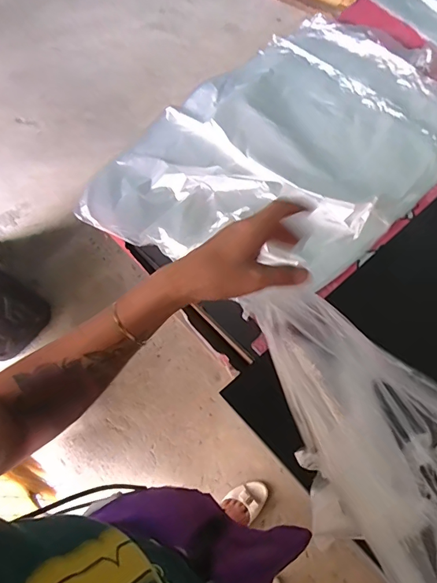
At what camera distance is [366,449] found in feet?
1.201

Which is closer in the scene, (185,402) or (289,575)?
(289,575)

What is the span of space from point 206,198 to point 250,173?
0.086 m

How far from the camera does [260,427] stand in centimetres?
54.0

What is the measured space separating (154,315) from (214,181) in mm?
405

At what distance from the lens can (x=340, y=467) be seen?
1.237 ft

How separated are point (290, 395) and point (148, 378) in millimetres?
1188

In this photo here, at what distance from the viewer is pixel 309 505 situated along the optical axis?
1.272 metres

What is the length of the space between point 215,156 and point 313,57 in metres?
0.314

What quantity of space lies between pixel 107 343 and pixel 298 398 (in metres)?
0.186

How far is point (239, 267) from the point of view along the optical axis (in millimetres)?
380

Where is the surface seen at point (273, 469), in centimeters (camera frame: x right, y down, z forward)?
(17.3, 56.3, 133.1)

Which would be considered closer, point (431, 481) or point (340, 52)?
point (431, 481)

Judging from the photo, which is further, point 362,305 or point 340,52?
point 340,52

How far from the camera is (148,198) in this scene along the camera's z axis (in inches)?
28.81

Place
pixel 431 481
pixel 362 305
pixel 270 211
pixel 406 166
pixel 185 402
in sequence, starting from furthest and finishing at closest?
pixel 185 402, pixel 406 166, pixel 362 305, pixel 270 211, pixel 431 481

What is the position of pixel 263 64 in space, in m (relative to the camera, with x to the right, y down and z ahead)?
(0.089, -0.449, 0.877)

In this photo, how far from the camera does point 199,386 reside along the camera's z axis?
4.941 feet

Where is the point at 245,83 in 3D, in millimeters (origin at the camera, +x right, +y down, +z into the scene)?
(53, -398, 847)

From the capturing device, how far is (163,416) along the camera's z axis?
1478mm

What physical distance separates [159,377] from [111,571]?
1307 mm

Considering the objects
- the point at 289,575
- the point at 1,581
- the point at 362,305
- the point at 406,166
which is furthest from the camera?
the point at 289,575

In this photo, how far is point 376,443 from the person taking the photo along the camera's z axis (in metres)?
0.363
